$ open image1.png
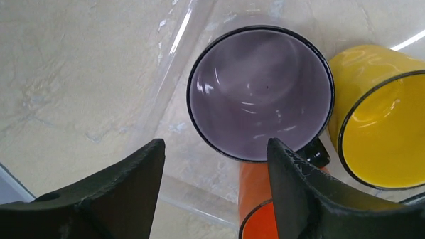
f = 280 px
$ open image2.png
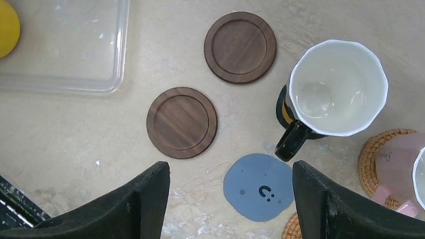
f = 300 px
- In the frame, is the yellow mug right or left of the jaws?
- left
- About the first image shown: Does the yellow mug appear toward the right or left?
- right
